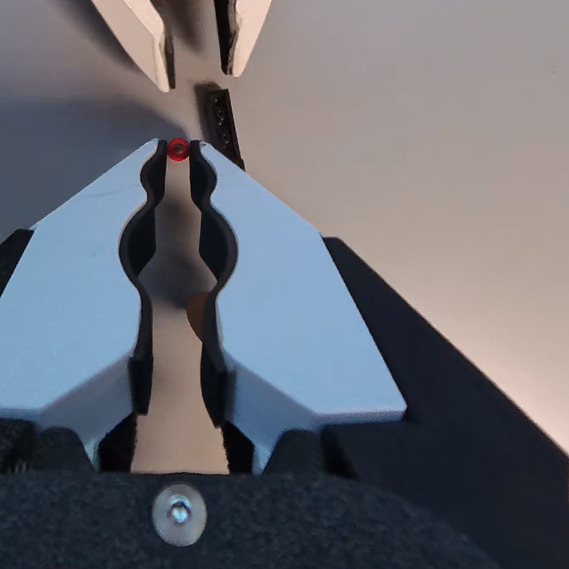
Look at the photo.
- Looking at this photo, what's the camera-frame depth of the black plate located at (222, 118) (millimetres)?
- It's 146 millimetres away.
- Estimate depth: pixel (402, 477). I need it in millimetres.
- Its depth is about 67 millimetres.
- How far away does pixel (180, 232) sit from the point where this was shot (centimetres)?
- Looks like 15.2 centimetres.
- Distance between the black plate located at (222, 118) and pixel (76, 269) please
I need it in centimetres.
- ~8.5 centimetres
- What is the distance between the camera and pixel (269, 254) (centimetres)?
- Roughly 9.2 centimetres.
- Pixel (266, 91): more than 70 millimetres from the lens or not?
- yes
